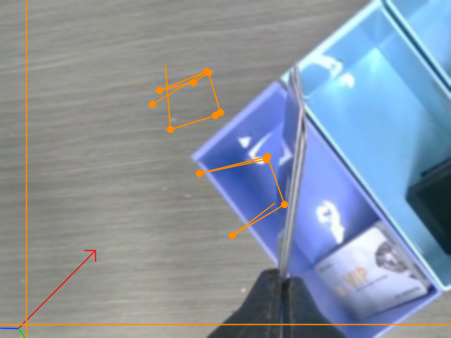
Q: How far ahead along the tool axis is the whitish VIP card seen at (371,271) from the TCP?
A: 0.095 m
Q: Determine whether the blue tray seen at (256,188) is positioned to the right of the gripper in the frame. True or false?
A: false
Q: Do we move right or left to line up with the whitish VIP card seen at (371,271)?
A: right
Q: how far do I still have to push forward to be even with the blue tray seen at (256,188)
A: 0.173 m
